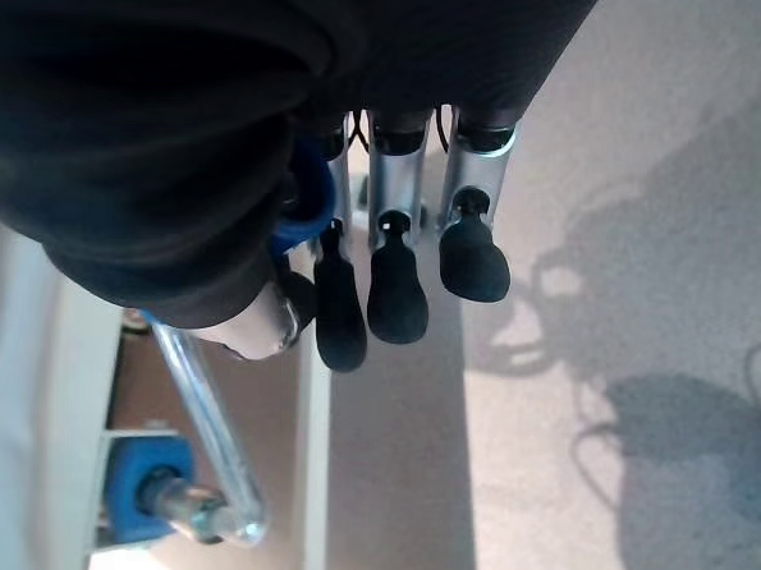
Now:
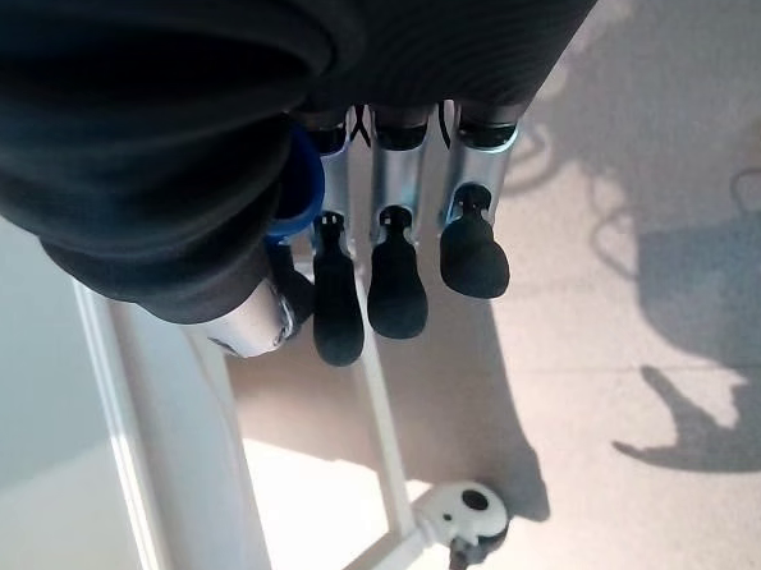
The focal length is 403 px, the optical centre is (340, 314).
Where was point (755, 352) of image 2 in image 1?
out of view
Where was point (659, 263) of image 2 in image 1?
[648, 498]
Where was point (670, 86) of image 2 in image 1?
[664, 315]
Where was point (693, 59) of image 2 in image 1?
[689, 295]
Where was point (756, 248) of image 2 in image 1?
[755, 509]
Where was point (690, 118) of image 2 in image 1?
[684, 350]
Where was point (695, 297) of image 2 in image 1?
[686, 548]
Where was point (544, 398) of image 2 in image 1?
out of view
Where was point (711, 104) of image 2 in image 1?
[707, 342]
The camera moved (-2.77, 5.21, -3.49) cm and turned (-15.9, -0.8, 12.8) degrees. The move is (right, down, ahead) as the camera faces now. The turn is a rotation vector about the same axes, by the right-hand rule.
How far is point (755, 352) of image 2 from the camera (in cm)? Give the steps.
Same point in image 1: out of view, so can't triangulate
Depth by eye ≈ 42.5 cm
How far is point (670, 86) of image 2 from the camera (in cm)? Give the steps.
Same point in image 1: (664, 315)
Lens distortion: small
Corrected for the turn = (664, 315) rotated by (15.9, 0.8, -12.8) degrees = (674, 120)
Parallax in y = 120 − 86 = 34 px
Pixels from centre = 120 − 314 = -194 px
Depth = (focal length × move down − pixels from centre × move ahead) / parallax = (403 × 5.21 − (-194) × (-3.49)) / 34 = (2099.63 − 677.06) / 34 = 1422.57 / 34 = 41.8 cm
